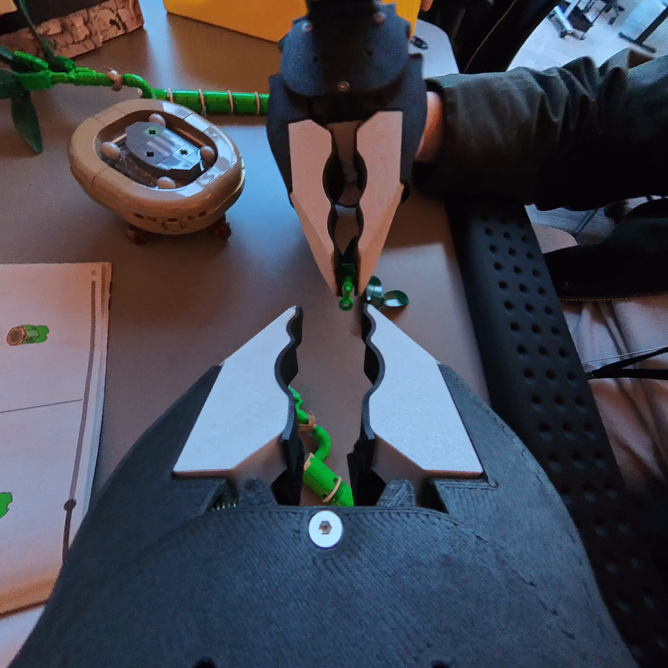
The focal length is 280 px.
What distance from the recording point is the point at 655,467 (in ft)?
0.89

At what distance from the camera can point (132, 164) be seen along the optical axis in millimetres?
183

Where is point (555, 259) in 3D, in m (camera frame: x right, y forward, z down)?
(0.286, 0.362, -0.097)

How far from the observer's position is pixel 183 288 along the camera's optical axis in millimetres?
209

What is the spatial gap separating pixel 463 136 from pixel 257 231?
207 millimetres

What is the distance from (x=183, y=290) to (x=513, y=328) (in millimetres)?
284

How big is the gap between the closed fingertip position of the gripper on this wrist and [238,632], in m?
0.13

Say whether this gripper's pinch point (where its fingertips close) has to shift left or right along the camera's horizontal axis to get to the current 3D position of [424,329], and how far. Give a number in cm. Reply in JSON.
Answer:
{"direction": "right", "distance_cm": 8.2}

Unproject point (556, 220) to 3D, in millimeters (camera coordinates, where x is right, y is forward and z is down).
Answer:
(1348, 1695, -687)

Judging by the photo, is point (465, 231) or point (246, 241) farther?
point (465, 231)

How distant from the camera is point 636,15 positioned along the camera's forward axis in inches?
129.52

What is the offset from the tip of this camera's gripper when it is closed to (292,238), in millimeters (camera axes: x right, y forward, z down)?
(-36, 99, -71)

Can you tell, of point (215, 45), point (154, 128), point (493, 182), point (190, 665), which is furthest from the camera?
point (215, 45)

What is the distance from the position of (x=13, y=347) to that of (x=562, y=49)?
443.3cm

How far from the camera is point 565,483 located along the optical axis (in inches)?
8.23

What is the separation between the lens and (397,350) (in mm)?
100

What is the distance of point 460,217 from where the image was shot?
0.30 meters

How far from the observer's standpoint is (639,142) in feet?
0.86

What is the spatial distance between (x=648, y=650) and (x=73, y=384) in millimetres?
398

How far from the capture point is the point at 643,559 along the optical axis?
0.666 feet

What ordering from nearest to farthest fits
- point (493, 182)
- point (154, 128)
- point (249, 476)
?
point (249, 476) → point (154, 128) → point (493, 182)

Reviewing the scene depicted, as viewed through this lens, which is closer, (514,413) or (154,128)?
(154,128)

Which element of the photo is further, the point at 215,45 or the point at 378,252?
the point at 215,45

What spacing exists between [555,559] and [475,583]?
0.02 metres

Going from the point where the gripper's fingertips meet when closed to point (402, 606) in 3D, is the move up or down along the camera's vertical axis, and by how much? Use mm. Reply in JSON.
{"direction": "down", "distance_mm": 55}

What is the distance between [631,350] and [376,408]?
1.177 feet

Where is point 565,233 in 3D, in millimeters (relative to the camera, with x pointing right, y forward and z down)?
(445, 538, -192)
